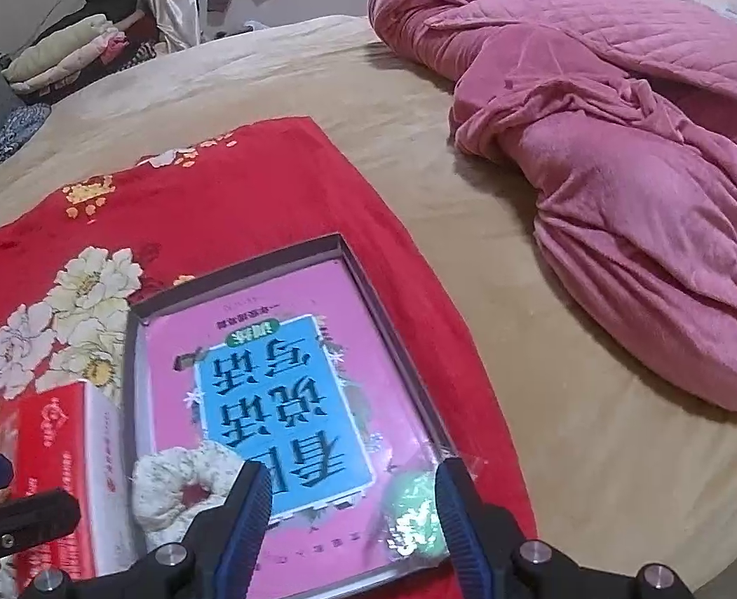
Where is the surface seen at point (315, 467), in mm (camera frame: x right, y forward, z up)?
(-38, 285, -118)

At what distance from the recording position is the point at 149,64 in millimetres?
1350

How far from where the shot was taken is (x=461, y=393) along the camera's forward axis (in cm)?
30.6

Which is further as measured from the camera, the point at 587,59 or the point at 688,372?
the point at 587,59

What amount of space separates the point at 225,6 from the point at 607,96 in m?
2.695

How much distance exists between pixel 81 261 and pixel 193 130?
0.382 metres

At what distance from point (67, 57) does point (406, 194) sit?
1776mm

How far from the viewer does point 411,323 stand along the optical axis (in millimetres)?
361

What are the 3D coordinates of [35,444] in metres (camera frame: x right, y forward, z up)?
(-0.232, 0.219, -0.091)

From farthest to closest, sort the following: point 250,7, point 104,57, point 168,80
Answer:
point 250,7, point 104,57, point 168,80

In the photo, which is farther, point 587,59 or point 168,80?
point 168,80

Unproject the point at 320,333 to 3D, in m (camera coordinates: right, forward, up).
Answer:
(-0.041, 0.367, -0.029)

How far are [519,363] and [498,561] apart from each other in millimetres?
284

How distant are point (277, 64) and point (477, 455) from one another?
109.7cm

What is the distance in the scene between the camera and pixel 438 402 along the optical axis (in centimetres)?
30.5

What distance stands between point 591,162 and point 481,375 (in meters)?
0.221

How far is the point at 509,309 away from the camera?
1.243 feet

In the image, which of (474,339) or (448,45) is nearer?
(474,339)

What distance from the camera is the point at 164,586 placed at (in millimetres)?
60

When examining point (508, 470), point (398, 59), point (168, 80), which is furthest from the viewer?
point (168, 80)

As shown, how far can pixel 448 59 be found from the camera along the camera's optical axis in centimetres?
71.7

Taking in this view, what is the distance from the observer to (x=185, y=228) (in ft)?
1.649

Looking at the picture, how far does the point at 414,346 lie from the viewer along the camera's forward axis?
34.4cm
